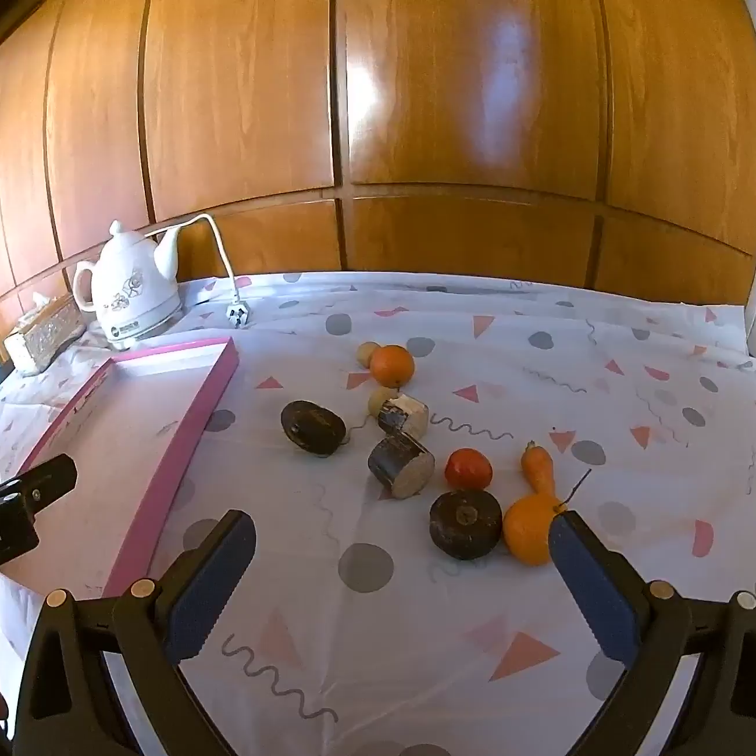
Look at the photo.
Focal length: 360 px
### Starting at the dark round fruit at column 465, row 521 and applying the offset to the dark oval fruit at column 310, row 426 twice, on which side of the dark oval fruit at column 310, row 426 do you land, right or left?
Left.

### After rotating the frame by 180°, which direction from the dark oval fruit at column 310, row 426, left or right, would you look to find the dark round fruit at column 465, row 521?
Left.

